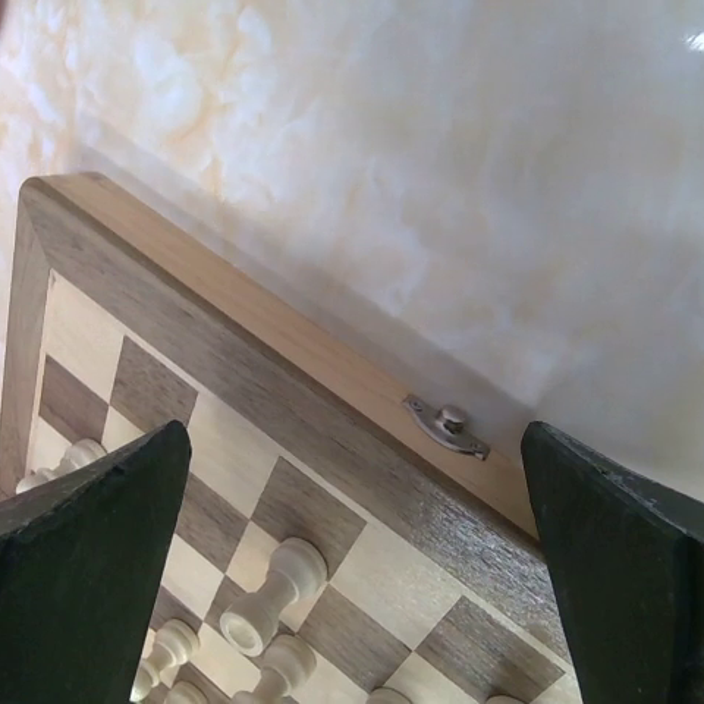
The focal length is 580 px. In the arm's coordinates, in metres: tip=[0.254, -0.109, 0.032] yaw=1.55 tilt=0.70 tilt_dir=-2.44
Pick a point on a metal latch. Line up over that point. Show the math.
Metal latch: pixel (445, 424)
Spot straight below the gripper: (356, 434)
Offset right in the image ≈ 0.019 m
Offset up in the image ≈ 0.001 m
Image right, in the arm's axes = (cos(yaw), sin(yaw)) = (cos(1.55), sin(1.55)) = (0.021, 1.000)
Image up, in the arm's axes = (-sin(yaw), cos(yaw)) = (-1.000, 0.021)
Move = offset right · image right + offset up · image up = 0.019 · (0.021, 1.000) + 0.001 · (-1.000, 0.021) = (-0.001, 0.019) m
New position = tip + move = (0.254, -0.109) + (-0.001, 0.019) = (0.253, -0.090) m
Length of the move = √((-0.001)² + 0.019²) = 0.019 m
Lined up to begin with (within 0.02 m)? 0.019 < 0.02, so yes
